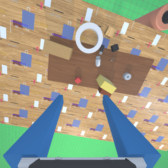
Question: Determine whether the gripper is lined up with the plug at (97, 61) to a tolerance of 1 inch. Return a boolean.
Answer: False

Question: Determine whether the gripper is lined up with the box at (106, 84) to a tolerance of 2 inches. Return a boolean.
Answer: False

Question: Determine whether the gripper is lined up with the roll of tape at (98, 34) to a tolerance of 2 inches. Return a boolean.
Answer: False

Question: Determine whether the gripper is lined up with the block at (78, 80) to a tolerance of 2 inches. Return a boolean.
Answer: False

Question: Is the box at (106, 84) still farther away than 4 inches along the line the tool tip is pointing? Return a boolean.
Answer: True

